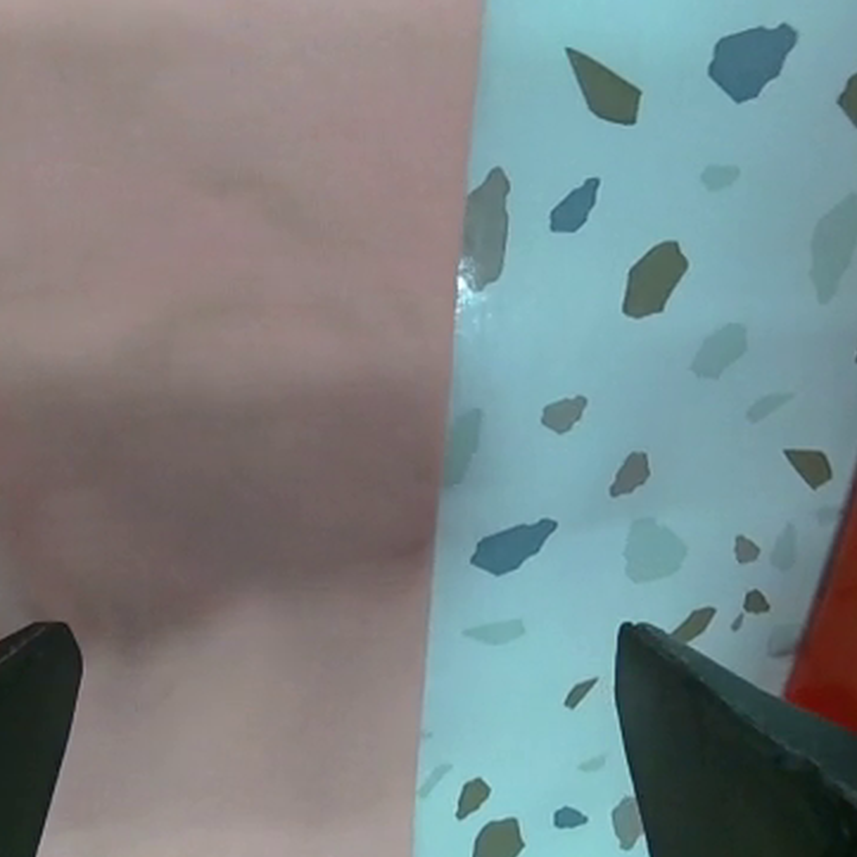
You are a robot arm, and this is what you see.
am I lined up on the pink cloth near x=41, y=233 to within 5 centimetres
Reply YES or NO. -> NO.
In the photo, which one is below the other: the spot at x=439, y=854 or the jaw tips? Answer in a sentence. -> In the photo, the spot at x=439, y=854 is below the jaw tips.
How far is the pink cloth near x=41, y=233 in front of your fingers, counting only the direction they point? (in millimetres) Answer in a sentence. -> Along the gripper's pointing direction, the pink cloth near x=41, y=233 lies ahead of the fingertips by 40 millimetres.
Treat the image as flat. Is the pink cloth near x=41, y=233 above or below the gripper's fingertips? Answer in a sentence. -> In the image, the pink cloth near x=41, y=233 is above the gripper's fingertips.
